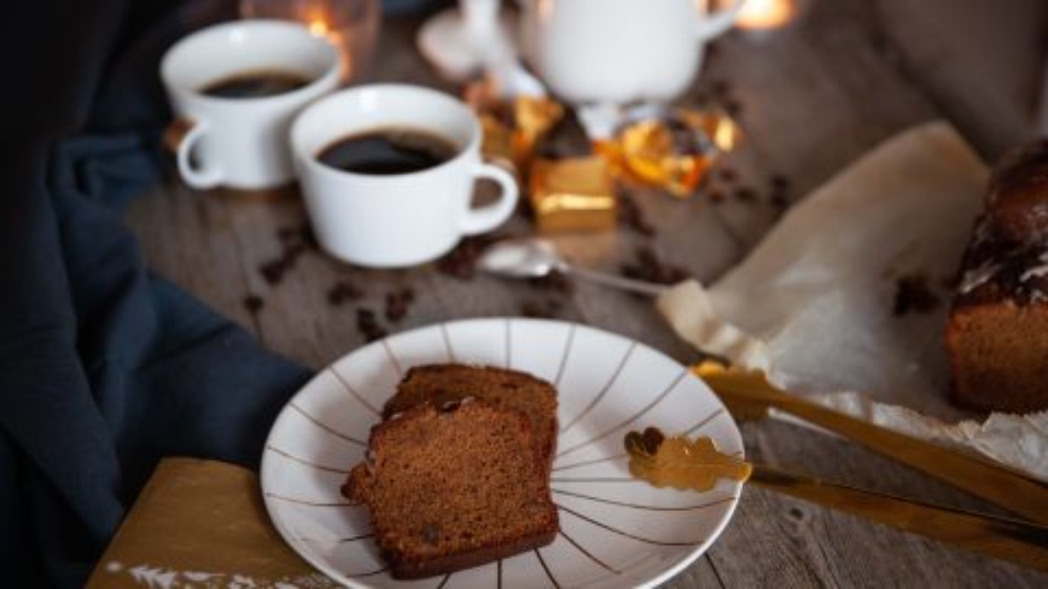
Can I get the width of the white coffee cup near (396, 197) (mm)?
Somewhere near 90 millimetres.
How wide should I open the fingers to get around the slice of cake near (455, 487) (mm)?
I'd estimate 82 millimetres.
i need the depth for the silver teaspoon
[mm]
The depth is 889 millimetres.
